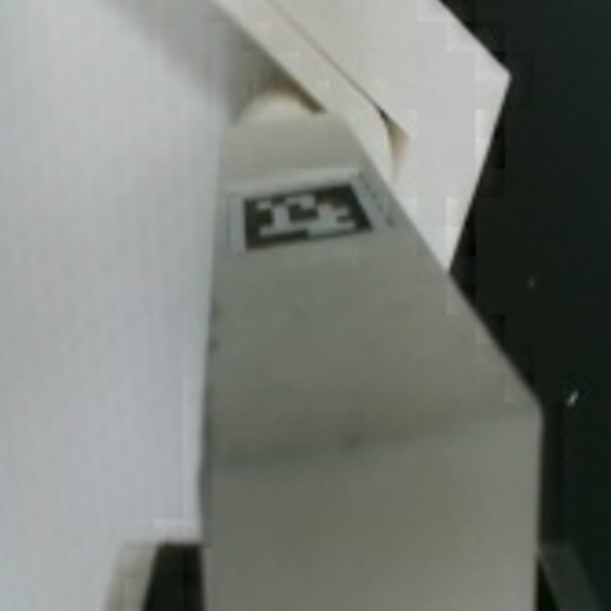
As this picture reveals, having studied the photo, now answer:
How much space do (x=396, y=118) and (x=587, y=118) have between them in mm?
75

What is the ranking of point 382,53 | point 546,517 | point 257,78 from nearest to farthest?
point 382,53
point 257,78
point 546,517

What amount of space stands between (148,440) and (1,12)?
0.08 m

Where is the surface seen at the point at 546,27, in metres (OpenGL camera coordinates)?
(0.076, 0.050, -0.182)

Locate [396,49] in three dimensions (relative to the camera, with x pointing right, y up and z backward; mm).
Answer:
(24, 38, -153)

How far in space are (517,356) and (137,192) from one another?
130 millimetres

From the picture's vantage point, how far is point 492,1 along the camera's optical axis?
0.589ft

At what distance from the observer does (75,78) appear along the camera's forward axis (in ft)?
0.55

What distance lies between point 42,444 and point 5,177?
1.92 inches

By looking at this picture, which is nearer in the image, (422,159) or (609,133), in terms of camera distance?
(422,159)

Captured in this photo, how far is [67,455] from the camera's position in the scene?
187 mm

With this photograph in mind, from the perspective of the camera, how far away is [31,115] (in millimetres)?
169

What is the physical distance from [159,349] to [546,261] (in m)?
0.13

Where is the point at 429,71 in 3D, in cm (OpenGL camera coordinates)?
(3.3, 3.5, -15.5)

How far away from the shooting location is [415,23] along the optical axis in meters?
0.15

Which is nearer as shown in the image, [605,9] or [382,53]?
[382,53]

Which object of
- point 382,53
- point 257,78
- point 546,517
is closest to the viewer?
point 382,53

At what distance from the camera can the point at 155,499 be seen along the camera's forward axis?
0.19 m

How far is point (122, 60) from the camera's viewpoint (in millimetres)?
169

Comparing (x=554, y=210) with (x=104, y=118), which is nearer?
(x=104, y=118)

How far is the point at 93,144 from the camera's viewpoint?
17.2 centimetres

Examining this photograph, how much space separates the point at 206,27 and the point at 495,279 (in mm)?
105

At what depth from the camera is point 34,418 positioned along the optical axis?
184 millimetres
